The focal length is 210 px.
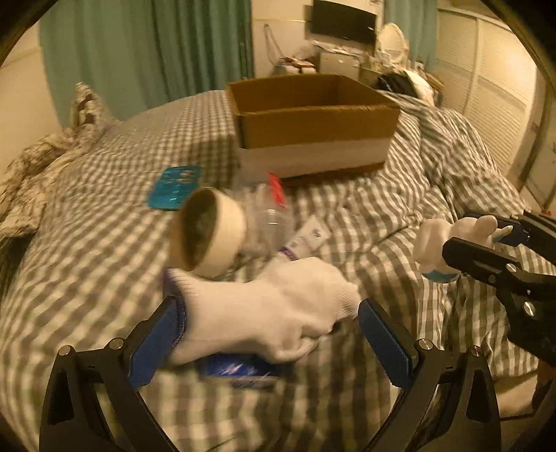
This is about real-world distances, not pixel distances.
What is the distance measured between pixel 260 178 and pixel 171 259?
0.436ft

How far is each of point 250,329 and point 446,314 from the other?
0.224 meters

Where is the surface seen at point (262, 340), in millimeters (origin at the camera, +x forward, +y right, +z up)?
(112, -4, -58)

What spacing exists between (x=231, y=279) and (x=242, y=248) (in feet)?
0.112

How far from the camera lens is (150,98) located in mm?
1272

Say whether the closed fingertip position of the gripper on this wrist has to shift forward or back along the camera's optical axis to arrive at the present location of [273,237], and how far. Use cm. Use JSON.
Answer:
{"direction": "forward", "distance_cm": 8.0}

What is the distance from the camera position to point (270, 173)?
0.236 m

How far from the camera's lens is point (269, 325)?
0.377 feet

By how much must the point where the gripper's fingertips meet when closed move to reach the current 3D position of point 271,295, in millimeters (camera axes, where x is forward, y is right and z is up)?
(-5, 1, 1)

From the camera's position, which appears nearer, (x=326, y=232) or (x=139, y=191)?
(x=326, y=232)

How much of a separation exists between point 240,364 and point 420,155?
505 mm

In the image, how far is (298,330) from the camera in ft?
0.401

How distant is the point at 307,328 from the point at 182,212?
0.567 ft

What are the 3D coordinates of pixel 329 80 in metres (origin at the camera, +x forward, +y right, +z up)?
(0.316, 0.115, 0.300)

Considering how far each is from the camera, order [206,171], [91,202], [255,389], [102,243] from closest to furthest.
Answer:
[255,389], [102,243], [91,202], [206,171]

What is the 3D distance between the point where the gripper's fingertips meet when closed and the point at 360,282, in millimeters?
91

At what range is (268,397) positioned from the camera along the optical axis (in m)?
0.123

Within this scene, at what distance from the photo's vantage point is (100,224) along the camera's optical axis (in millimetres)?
172

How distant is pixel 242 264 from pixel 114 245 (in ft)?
0.433

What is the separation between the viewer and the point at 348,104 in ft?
1.050

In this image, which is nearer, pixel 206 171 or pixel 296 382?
pixel 296 382

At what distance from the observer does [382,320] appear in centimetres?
8.4

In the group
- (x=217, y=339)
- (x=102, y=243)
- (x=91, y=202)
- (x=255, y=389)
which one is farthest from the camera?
(x=91, y=202)

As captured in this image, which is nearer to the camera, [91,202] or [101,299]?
[101,299]

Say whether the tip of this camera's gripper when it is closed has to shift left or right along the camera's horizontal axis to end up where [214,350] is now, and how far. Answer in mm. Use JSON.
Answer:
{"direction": "left", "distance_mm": 30}

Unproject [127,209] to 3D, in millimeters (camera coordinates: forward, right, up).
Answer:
(216, -171, 35)

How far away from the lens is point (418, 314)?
0.462 feet
